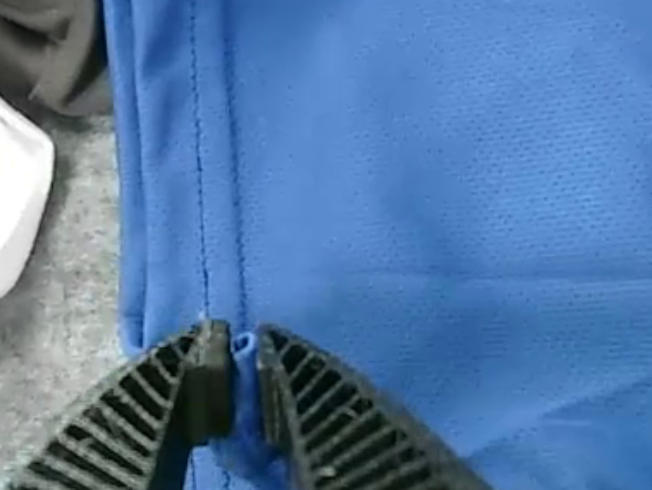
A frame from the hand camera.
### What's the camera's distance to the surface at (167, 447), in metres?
Roughly 0.104 metres

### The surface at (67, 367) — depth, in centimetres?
Roughly 16.7 centimetres

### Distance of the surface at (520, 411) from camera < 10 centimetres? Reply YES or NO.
NO

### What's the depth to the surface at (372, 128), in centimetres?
Roughly 15.4 centimetres

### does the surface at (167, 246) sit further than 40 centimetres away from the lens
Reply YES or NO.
NO

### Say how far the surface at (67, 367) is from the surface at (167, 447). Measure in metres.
Roughly 0.071 metres

